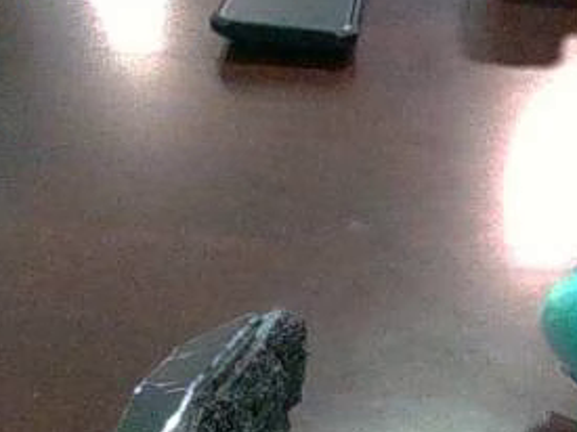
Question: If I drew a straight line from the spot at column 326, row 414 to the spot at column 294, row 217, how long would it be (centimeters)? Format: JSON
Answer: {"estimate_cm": 10.1}

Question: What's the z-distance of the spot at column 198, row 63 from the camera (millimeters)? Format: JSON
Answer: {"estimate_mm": 436}

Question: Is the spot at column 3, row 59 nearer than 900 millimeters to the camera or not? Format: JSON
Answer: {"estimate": true}

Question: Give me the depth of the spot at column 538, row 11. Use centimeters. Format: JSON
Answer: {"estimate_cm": 49.3}

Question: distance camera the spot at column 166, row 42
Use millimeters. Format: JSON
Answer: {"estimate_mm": 456}

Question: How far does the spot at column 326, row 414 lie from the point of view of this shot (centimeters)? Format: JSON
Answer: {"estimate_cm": 24.2}

